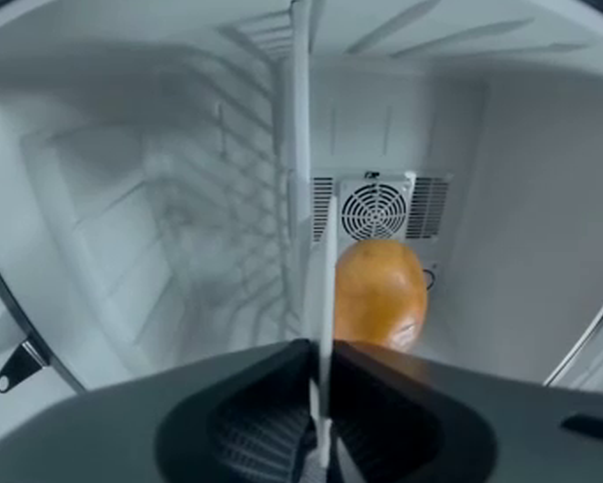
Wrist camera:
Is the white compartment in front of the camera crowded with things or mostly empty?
The compartment is mostly empty.
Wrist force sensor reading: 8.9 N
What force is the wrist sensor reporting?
The wrist sensor is reporting a force of 8.9 N.
What's the distance to pixel column 552, row 159 from the camera position in cm?
17.2 cm
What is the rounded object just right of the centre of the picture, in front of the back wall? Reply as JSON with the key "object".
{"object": "an orange, rounded fruit-like item"}
distance from camera to the fan grille at column 374, row 205 in cm?
30.6 cm
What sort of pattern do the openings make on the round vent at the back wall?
The openings form concentric rings around the centre.
